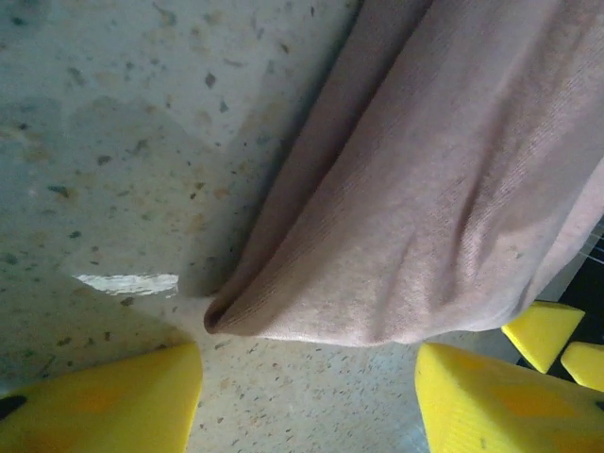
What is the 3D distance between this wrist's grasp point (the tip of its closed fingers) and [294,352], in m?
0.03

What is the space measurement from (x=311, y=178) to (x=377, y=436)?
232 millimetres

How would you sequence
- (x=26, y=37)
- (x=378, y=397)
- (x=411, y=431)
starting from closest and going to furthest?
1. (x=26, y=37)
2. (x=378, y=397)
3. (x=411, y=431)

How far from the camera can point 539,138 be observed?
0.288ft

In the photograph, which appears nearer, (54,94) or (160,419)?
(54,94)

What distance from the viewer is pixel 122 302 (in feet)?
0.23

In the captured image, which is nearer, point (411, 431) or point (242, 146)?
point (242, 146)

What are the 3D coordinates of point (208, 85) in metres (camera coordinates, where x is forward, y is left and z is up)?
(0.062, 0.016, 0.024)

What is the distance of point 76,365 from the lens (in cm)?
7.1

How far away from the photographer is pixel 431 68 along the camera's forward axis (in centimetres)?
7.2

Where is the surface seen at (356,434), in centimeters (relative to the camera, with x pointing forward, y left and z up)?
(21.3, -3.2, -12.2)

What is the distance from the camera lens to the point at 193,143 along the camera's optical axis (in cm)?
6.6

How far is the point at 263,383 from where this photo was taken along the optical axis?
4.69 inches

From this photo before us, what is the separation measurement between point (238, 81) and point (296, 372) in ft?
0.33

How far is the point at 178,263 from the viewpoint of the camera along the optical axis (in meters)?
0.08

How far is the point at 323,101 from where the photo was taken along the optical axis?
76 millimetres

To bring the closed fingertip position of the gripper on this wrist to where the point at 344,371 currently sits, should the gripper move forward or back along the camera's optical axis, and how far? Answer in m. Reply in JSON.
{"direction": "forward", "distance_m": 0.065}

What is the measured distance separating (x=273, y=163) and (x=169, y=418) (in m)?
0.06

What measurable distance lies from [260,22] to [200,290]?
0.183 feet

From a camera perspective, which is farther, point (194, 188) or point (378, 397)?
point (378, 397)

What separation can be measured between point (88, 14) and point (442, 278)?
97mm

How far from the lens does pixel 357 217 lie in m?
0.08

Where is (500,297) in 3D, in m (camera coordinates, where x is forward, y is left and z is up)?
(0.122, -0.066, -0.024)

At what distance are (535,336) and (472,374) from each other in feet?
0.84

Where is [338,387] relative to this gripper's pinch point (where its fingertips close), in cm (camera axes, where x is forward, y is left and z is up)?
(6.9, -1.5, -3.7)

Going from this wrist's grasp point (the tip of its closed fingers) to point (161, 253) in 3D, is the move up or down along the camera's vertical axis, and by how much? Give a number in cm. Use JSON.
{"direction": "up", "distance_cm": 2.9}

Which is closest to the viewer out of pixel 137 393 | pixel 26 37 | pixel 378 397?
pixel 26 37
